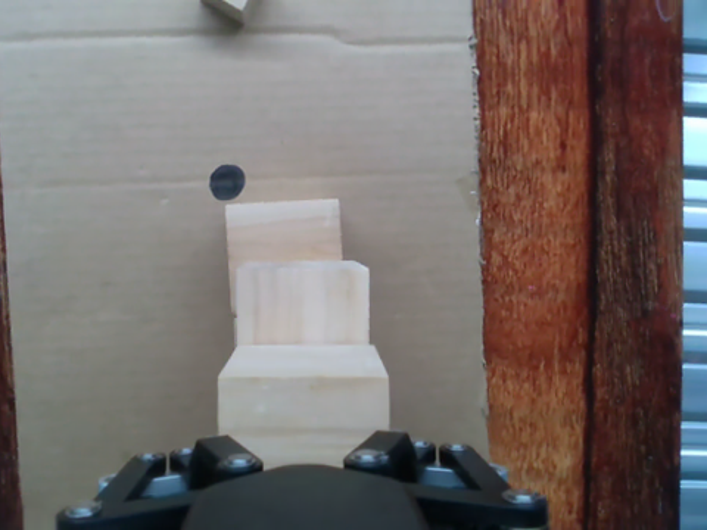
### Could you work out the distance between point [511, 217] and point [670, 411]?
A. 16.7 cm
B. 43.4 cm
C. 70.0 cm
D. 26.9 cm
A.

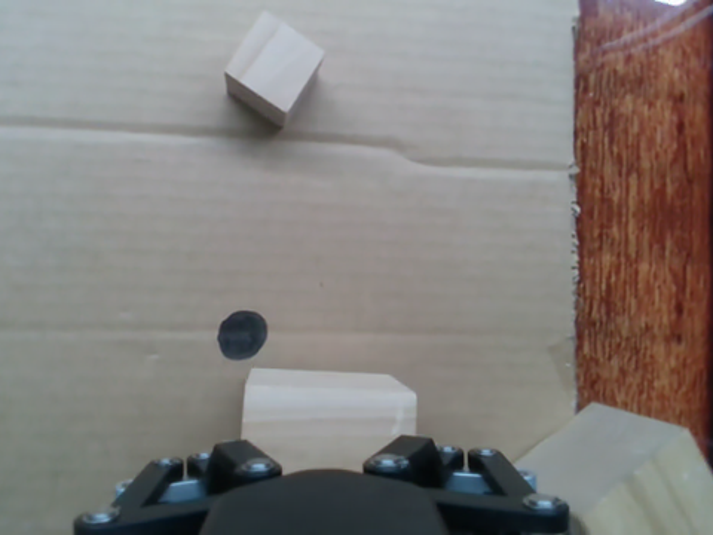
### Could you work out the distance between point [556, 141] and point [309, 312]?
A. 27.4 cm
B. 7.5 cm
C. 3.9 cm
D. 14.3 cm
D.

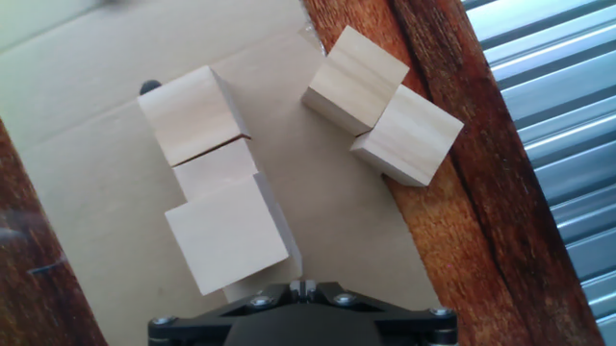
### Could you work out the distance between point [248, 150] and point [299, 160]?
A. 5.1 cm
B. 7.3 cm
B.

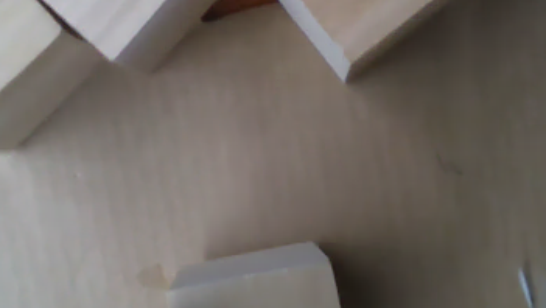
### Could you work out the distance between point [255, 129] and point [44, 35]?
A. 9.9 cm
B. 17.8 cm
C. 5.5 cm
A.

